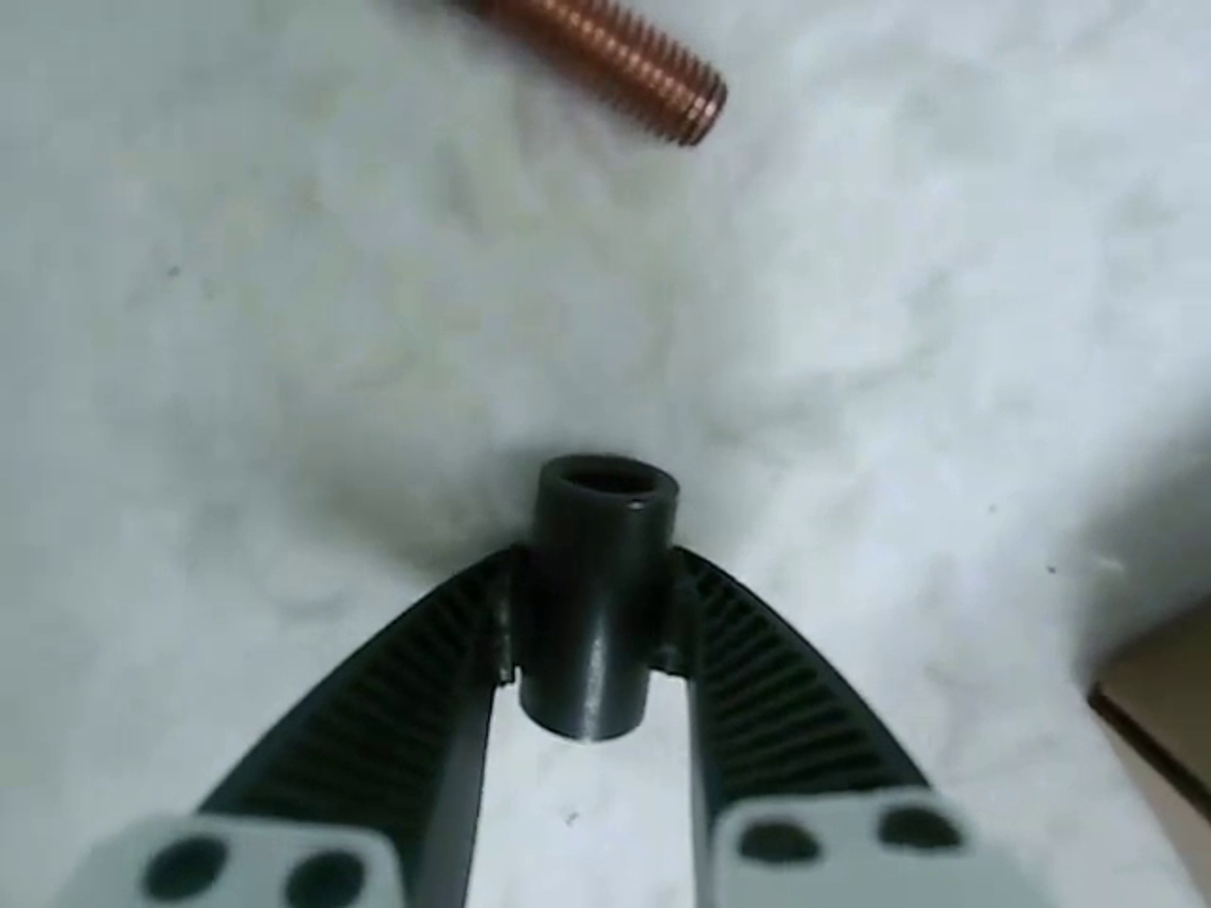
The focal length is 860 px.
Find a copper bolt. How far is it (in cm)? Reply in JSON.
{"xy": [615, 57], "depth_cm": 9.8}
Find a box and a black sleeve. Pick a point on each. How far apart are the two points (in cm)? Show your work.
Box: at (1164, 710), depth ≈ 12.8 cm
Black sleeve: at (602, 589), depth ≈ 11.3 cm
Offset across the image ≈ 8.6 cm
Depth offset = 12.8 − 11.3 = 1.5 cm
Total distance = √(offset across the image² + depth offset²) = √(8.6² + 1.5²) = 8.7 cm
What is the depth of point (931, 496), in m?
0.13
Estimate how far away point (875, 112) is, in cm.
11.1
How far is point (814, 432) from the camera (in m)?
0.12
